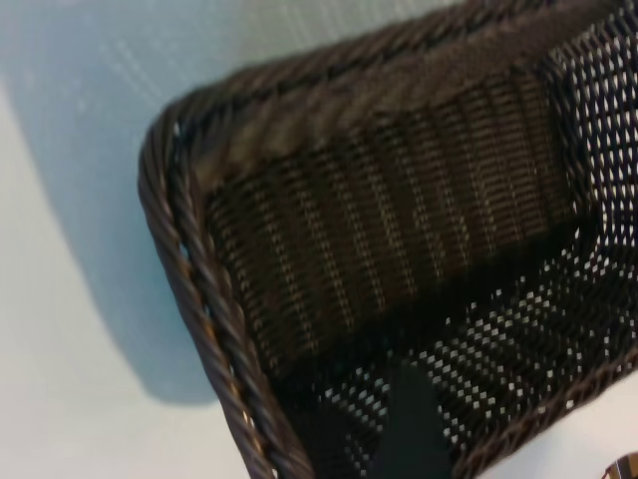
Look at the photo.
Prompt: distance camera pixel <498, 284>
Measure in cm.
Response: Estimated at 30 centimetres.

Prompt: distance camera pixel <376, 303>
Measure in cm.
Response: Estimated at 27 centimetres.

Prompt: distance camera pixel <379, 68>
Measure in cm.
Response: Estimated at 19 centimetres.

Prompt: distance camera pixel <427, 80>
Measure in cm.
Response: Estimated at 24 centimetres.

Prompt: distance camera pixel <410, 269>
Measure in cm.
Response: Estimated at 28 centimetres.

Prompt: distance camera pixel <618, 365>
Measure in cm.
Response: Estimated at 24 centimetres.

